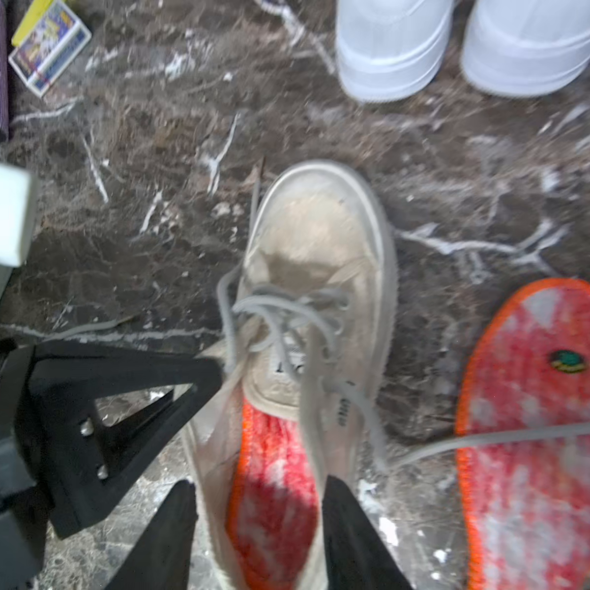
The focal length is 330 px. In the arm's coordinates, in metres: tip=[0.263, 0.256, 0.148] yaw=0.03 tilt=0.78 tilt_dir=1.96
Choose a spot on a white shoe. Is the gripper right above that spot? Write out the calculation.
White shoe: at (311, 314)
Going straight down, the gripper lands at: (300, 457)
Offset right in the picture ≈ 0.007 m
Offset up in the picture ≈ 0.060 m
Picture right, in the arm's axes = (cos(yaw), sin(yaw)) = (cos(0.03), sin(0.03)) = (1.000, 0.030)
Picture up, in the arm's axes = (-sin(yaw), cos(yaw)) = (-0.030, 1.000)
Move = offset right × picture right + offset up × picture up = 0.007 × (1.000, 0.030) + 0.060 × (-0.030, 1.000) = (0.005, 0.060) m
New position = tip + move = (0.263, 0.256) + (0.005, 0.060) = (0.268, 0.316) m
Length of the move = √(0.005² + 0.060²) = 0.060 m
Lined up (within 0.02 m)? 0.060 ≥ 0.02, so no
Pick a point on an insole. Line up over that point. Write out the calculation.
Insole: at (275, 502)
Going straight down, the gripper lands at: (300, 457)
Offset right in the picture ≈ -0.022 m
Offset up in the picture ≈ -0.028 m
Picture right, in the arm's axes = (cos(yaw), sin(yaw)) = (cos(0.03), sin(0.03)) = (1.000, 0.030)
Picture up, in the arm's axes = (-sin(yaw), cos(yaw)) = (-0.030, 1.000)
Move = offset right × picture right + offset up × picture up = -0.022 × (1.000, 0.030) + (-0.028) × (-0.030, 1.000) = (-0.021, -0.029) m
New position = tip + move = (0.263, 0.256) + (-0.021, -0.029) = (0.242, 0.227) m
Length of the move = √((-0.021)² + (-0.029)²) = 0.036 m
Lined up to begin with (within 0.02 m)? 0.036 ≥ 0.02, so no
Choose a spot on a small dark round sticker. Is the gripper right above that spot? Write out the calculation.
Small dark round sticker: at (567, 361)
Going straight down, the gripper lands at: (300, 457)
Offset right in the picture ≈ 0.134 m
Offset up in the picture ≈ 0.044 m
Picture right, in the arm's axes = (cos(yaw), sin(yaw)) = (cos(0.03), sin(0.03)) = (1.000, 0.030)
Picture up, in the arm's axes = (-sin(yaw), cos(yaw)) = (-0.030, 1.000)
Move = offset right × picture right + offset up × picture up = 0.134 × (1.000, 0.030) + 0.044 × (-0.030, 1.000) = (0.133, 0.048) m
New position = tip + move = (0.263, 0.256) + (0.133, 0.048) = (0.396, 0.304) m
Length of the move = √(0.133² + 0.048²) = 0.141 m
Lined up (within 0.02 m)? 0.141 ≥ 0.02, so no
